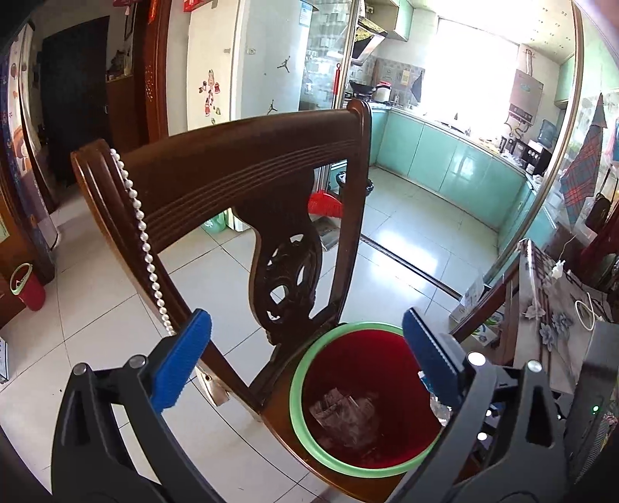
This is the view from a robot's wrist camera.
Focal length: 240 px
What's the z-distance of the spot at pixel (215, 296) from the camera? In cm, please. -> 112.7 centimetres
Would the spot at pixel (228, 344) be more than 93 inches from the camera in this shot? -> no
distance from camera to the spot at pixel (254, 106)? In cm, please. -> 104.5 centimetres
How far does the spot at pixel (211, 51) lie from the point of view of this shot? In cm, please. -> 85.8 centimetres
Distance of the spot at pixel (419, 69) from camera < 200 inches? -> yes
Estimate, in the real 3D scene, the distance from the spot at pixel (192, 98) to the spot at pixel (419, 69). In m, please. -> 2.655 metres
